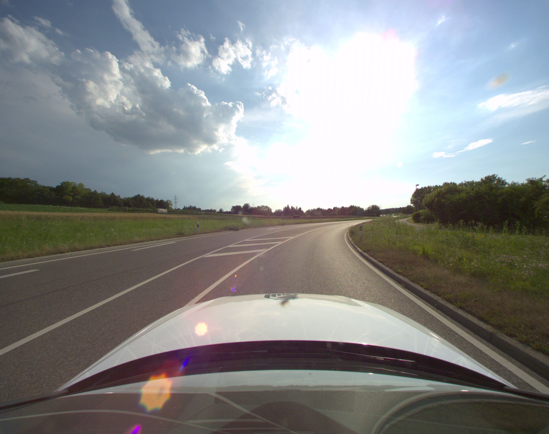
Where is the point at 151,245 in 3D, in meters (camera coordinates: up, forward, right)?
(-1.54, 10.99, -6.77)

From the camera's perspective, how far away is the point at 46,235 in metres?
9.45

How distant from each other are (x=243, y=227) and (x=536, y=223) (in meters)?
22.4

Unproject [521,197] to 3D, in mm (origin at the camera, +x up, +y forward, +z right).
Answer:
(1128, 12862, 15239)

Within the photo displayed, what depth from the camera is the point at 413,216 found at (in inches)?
1345

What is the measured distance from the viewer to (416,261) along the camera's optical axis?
516 cm

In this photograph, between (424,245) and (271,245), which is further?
(271,245)

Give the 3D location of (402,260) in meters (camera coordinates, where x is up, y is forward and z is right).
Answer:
(-1.31, 6.07, 3.68)

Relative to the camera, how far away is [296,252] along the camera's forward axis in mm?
8929

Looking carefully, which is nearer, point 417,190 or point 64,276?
point 64,276

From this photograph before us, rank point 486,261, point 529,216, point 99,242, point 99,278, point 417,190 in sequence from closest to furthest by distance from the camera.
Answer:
point 486,261 → point 99,278 → point 99,242 → point 529,216 → point 417,190

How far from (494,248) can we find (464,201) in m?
13.9

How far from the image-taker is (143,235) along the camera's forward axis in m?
12.9

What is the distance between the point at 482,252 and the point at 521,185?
14392 millimetres

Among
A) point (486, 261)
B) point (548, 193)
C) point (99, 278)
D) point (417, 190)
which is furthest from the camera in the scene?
point (417, 190)

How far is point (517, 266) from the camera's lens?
4.09 meters

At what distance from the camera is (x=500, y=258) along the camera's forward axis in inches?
187

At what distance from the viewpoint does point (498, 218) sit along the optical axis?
13931mm

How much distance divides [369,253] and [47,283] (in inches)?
367

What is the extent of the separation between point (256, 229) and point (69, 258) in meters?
17.8

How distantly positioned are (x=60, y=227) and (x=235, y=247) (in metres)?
9.82

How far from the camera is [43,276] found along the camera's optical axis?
17.0 ft

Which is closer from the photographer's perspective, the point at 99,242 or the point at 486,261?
the point at 486,261
